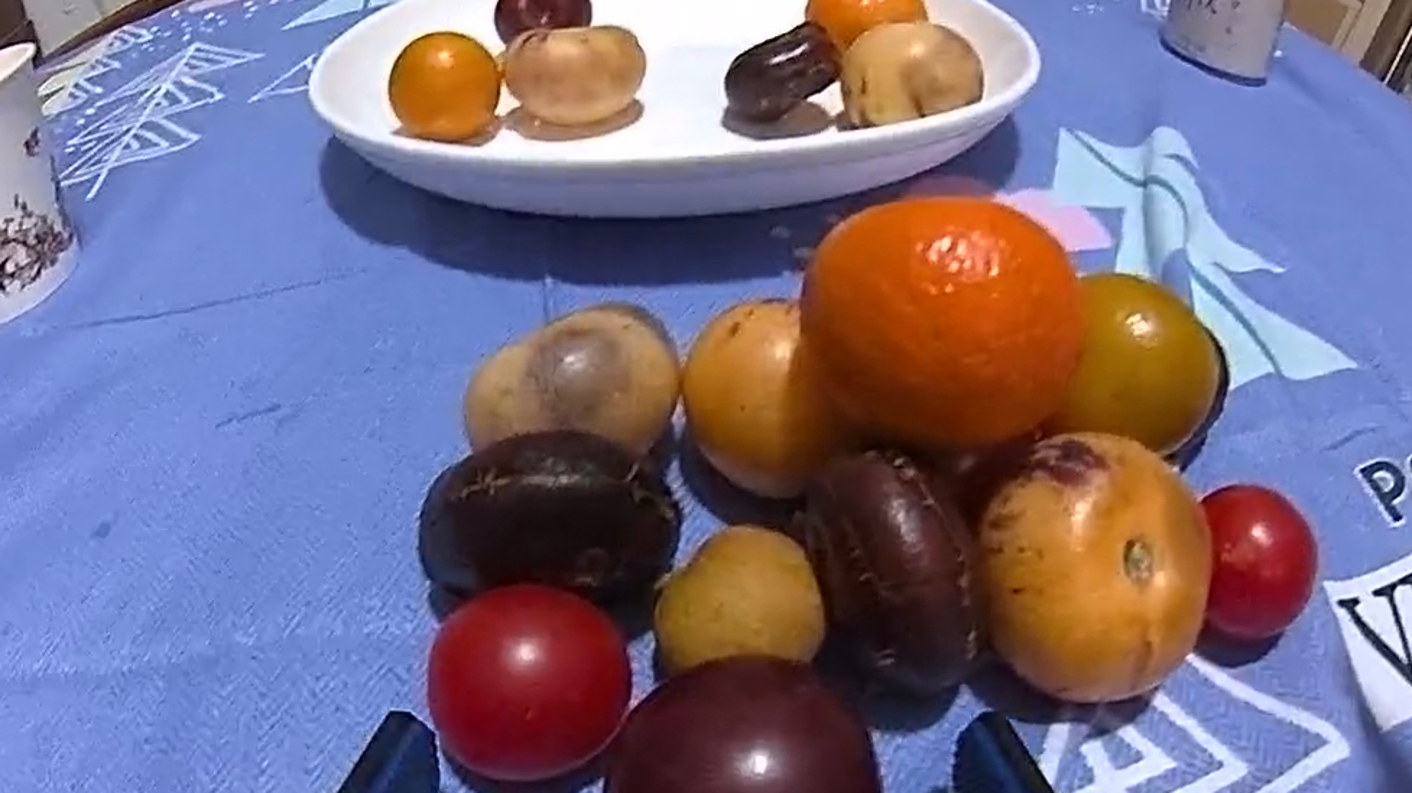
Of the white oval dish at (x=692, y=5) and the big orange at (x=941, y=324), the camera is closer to the big orange.
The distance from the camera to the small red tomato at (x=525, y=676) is 12.2 cm.
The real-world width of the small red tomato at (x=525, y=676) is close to 3.0 cm.
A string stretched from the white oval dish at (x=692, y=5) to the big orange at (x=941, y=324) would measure 31.7 cm.
